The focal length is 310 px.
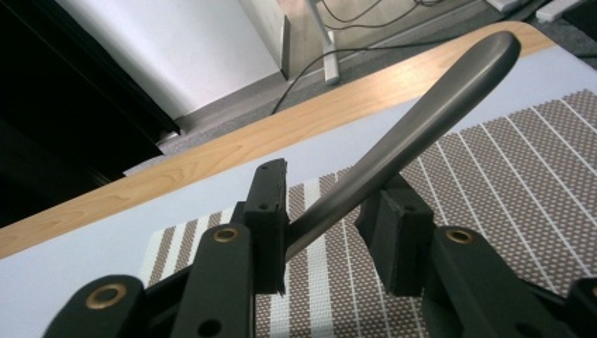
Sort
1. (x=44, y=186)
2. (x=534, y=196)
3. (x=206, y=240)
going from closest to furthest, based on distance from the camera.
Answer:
(x=206, y=240)
(x=534, y=196)
(x=44, y=186)

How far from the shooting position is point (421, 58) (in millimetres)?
273

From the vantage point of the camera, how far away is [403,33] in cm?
148.5

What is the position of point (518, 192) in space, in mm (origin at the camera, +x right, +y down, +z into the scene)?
(103, 11, 141)

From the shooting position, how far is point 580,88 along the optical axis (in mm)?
161

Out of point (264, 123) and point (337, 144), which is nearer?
point (337, 144)

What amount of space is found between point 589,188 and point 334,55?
1.578 m

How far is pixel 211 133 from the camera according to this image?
1.765m

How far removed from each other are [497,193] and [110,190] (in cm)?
42.2

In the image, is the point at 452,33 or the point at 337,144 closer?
the point at 337,144

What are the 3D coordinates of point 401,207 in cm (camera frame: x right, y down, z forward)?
(2.6, 1.0, 7.6)

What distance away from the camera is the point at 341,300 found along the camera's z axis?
0.147 m

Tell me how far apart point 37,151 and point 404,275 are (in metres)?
1.682

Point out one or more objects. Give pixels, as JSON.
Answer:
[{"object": "metal utensil handle", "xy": [423, 120]}]

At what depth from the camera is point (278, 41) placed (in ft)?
5.953

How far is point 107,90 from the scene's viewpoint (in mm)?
1629

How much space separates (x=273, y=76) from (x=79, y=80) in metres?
0.901

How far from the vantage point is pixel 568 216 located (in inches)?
4.97
